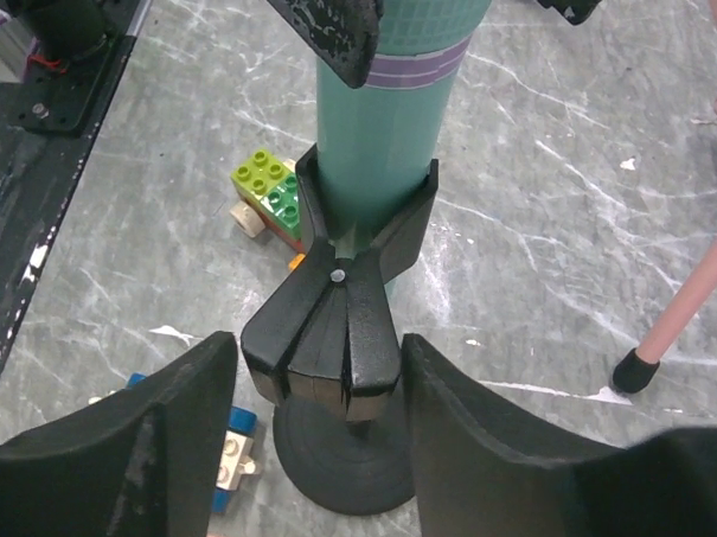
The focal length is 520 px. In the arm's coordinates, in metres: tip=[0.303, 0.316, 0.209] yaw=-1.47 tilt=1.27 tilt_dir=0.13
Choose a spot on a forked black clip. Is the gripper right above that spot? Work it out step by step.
Forked black clip: at (345, 296)
Where the gripper would land: (315, 346)
Gap right in the image ≈ 0.010 m
Gap up in the image ≈ 0.008 m
Image right, in the arm's axes = (cos(yaw), sin(yaw)) = (cos(-1.47), sin(-1.47)) = (0.101, -0.995)
Image up, in the arm's axes = (-sin(yaw), cos(yaw)) = (0.995, 0.101)
Move = gap right × image right + gap up × image up = 0.010 × (0.101, -0.995) + 0.008 × (0.995, 0.101) = (0.009, -0.009) m
Goal = tip + move = (0.303, 0.316) + (0.009, -0.009) = (0.312, 0.307) m
Length of the move = √(0.009² + (-0.009)²) = 0.013 m
Lined up (within 0.02 m)? 0.013 < 0.02, so yes
